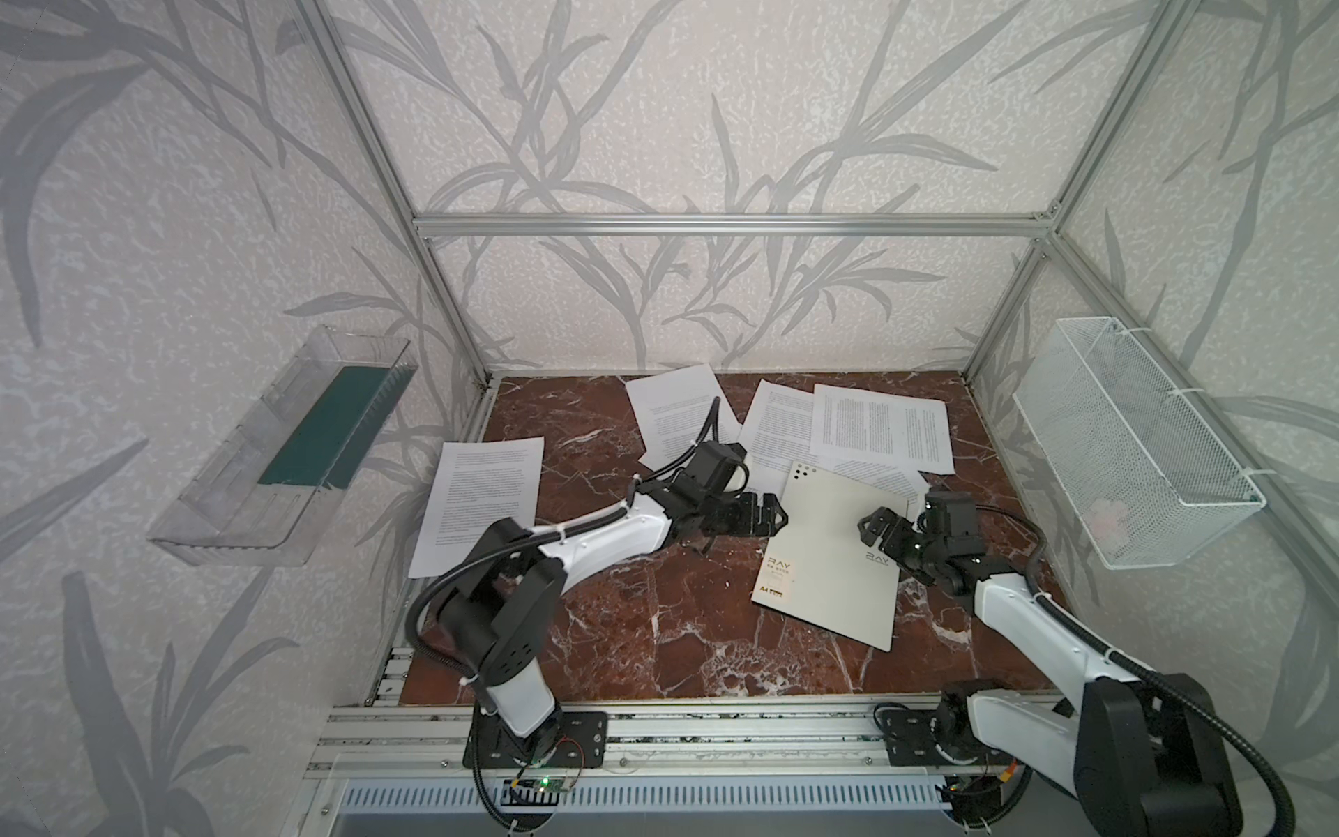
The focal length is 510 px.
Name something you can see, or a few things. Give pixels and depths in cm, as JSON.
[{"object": "right back printed sheet", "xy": [911, 432], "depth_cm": 113.8}, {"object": "aluminium cage frame", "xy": [423, 587], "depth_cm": 92.9}, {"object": "green circuit board", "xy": [546, 785], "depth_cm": 72.0}, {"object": "white wire mesh basket", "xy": [1132, 481], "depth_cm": 80.0}]
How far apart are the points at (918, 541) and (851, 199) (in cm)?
62.2
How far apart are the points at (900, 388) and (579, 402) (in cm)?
75.4
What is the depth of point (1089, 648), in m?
0.484
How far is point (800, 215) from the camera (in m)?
0.973
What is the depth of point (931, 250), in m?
1.040
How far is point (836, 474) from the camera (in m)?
1.059
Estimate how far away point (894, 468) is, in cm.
107.5
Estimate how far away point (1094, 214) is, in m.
0.897
